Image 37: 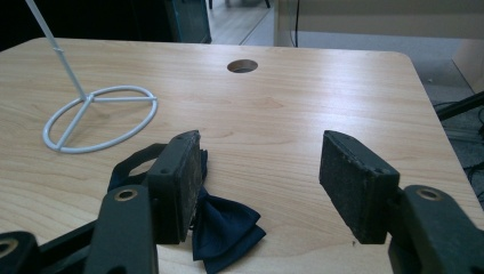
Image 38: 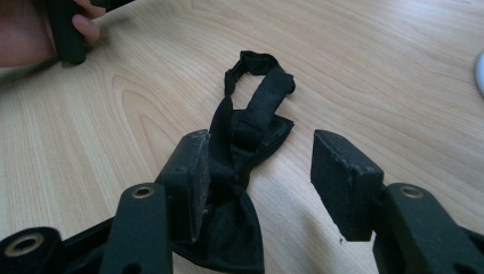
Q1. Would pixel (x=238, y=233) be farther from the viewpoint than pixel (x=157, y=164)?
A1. Nope

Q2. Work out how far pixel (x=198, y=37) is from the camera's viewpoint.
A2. 245 mm

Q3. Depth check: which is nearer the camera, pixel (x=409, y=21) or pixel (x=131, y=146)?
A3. Pixel (x=131, y=146)

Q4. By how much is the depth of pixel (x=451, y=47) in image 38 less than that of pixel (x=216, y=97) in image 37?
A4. 146 mm

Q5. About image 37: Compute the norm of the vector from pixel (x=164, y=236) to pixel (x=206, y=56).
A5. 397 mm

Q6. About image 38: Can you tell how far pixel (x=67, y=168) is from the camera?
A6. 168 mm

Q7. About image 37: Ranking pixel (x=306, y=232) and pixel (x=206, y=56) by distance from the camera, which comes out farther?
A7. Pixel (x=206, y=56)

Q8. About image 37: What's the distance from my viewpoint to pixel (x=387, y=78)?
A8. 338 mm

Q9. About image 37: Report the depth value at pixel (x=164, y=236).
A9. 76 mm

